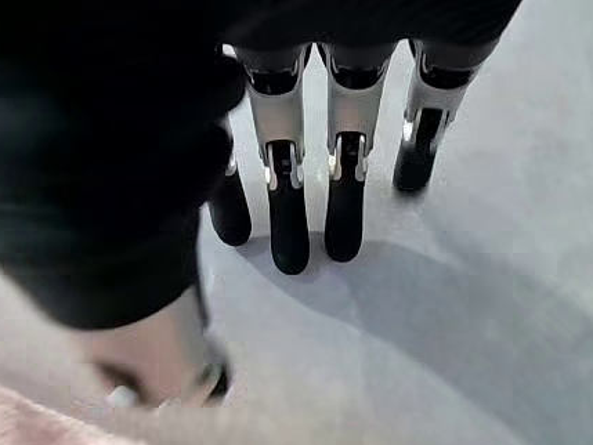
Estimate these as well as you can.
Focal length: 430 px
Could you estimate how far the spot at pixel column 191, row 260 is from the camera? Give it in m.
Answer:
Somewhere near 0.09 m.
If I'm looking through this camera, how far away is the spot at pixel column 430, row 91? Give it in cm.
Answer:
14 cm, roughly.
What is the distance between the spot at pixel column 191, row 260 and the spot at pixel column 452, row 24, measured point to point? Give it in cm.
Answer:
About 6 cm apart.
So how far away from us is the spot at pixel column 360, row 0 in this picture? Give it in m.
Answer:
About 0.07 m from the camera.
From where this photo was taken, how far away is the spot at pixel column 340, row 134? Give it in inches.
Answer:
About 6 in from the camera.
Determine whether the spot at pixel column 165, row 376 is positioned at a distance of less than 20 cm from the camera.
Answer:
Yep
